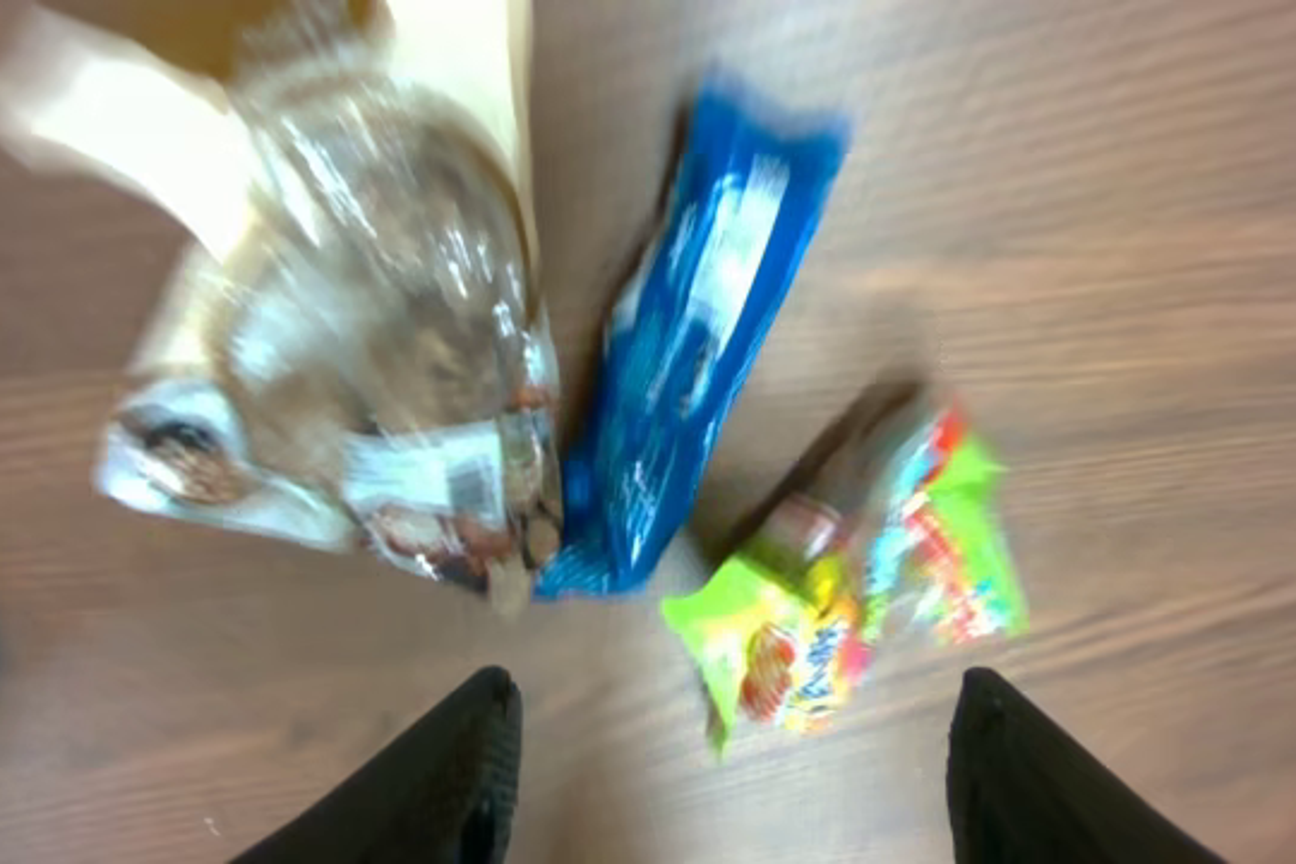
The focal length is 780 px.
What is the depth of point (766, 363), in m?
0.29
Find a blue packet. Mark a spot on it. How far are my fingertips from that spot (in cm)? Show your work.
Where the fingertips would meet: at (718, 710), depth ≈ 9.5 cm
Blue packet: at (692, 315), depth ≈ 24.3 cm
Ahead = object depth − fingertip depth = 24.3 − 9.5 = 14.8 cm
Right of the fingertips ≈ -1.0 cm
Down from the fingertips ≈ -7.1 cm
Straight-line distance = √(ahead² + right² + down²) = √(14.8² + (-1.0)² + (-7.1)²) = 16.4 cm
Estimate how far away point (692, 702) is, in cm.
34.9
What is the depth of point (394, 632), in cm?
32.4
